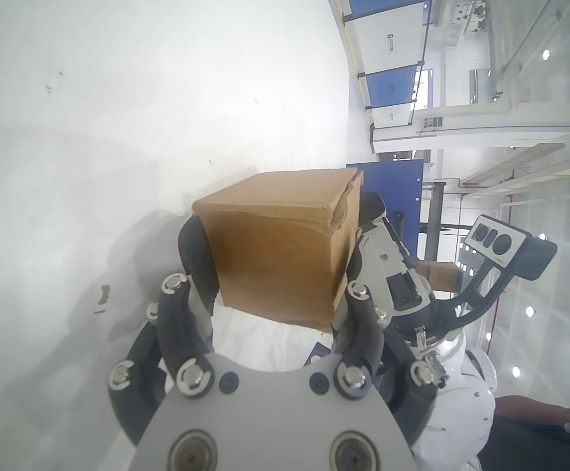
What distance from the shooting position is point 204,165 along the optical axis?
5.25 inches

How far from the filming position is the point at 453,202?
19.892ft

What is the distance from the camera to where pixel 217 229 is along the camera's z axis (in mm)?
109

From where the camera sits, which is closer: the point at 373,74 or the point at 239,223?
the point at 239,223

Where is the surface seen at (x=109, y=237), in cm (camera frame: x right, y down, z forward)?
(-7.1, 0.1, 8.8)

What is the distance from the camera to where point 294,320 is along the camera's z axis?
0.119m

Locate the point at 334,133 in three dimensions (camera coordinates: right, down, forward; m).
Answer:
(0.111, -0.196, 0.408)

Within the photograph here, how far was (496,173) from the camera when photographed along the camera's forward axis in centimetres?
526.3

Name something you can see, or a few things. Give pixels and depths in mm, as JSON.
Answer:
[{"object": "carton", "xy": [276, 241], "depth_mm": 99}]

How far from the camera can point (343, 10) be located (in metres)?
2.554

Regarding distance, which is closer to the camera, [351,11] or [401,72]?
[351,11]

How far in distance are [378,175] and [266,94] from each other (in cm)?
45.8

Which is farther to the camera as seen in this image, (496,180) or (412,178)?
(496,180)

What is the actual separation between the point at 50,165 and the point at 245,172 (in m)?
0.119

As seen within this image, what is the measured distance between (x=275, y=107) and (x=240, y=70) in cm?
5.7

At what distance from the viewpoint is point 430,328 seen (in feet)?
0.679

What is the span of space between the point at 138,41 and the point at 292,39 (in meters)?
0.212

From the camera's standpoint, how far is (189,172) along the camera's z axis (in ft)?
0.407
